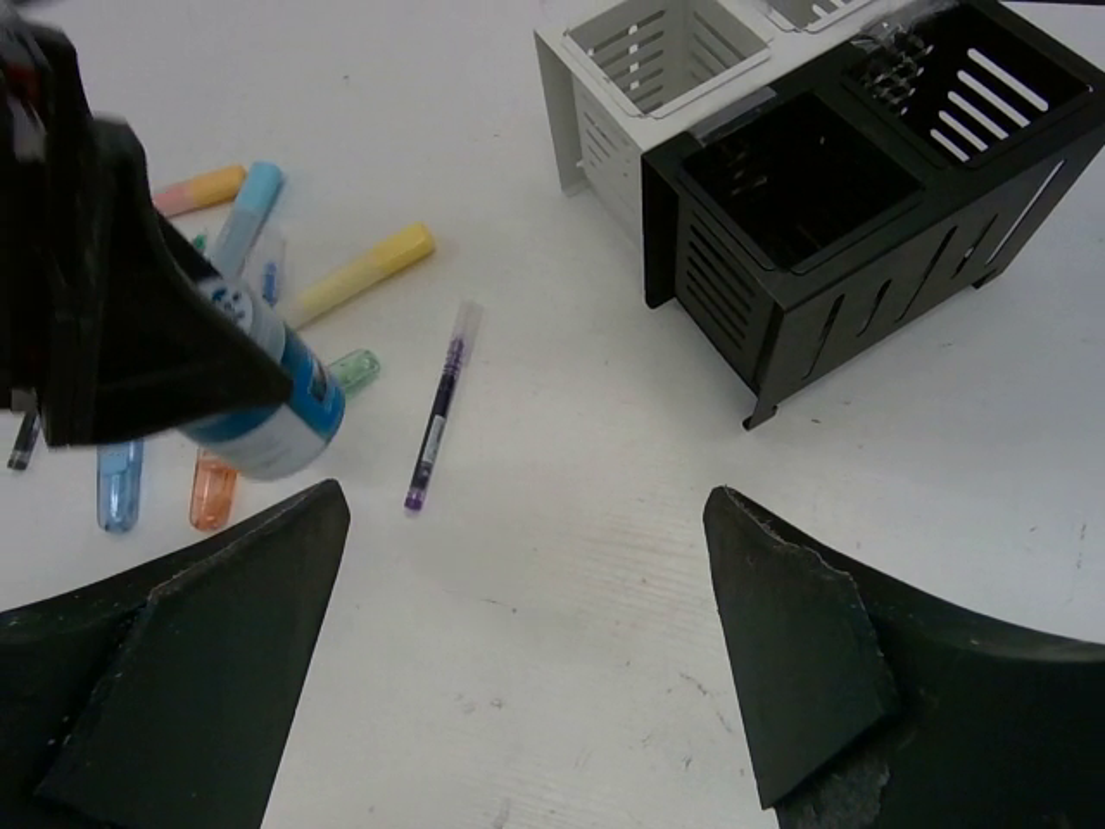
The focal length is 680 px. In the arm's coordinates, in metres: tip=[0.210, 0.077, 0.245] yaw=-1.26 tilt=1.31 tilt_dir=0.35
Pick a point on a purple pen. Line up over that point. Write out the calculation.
Purple pen: at (470, 311)
Where the gripper would land: (607, 633)
Offset right in the image ≈ -0.085 m
Offset up in the image ≈ 0.206 m
Image right, in the arm's axes = (cos(yaw), sin(yaw)) = (cos(-1.26), sin(-1.26)) = (0.306, -0.952)
Image up, in the arm's axes = (-sin(yaw), cos(yaw)) = (0.952, 0.306)
Move = offset right * image right + offset up * image up = -0.085 * (0.306, -0.952) + 0.206 * (0.952, 0.306) = (0.170, 0.144) m
New position = tip + move = (0.210, 0.077) + (0.170, 0.144) = (0.380, 0.221) m
Distance to move = sqrt(0.170^2 + 0.144^2) = 0.223 m
Lined up already (within 0.02 m)? 0.223 >= 0.02, so no
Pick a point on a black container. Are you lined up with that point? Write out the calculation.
Black container: at (903, 163)
Where the gripper would land: (607, 633)
Offset right in the image ≈ 0.144 m
Offset up in the image ≈ 0.177 m
Image right, in the arm's axes = (cos(yaw), sin(yaw)) = (cos(-1.26), sin(-1.26)) = (0.306, -0.952)
Image up, in the arm's axes = (-sin(yaw), cos(yaw)) = (0.952, 0.306)
Move = offset right * image right + offset up * image up = 0.144 * (0.306, -0.952) + 0.177 * (0.952, 0.306) = (0.213, -0.083) m
New position = tip + move = (0.210, 0.077) + (0.213, -0.083) = (0.423, -0.006) m
Distance to move = sqrt(0.213^2 + (-0.083)^2) = 0.229 m
Lined up (within 0.02 m)? 0.229 >= 0.02, so no
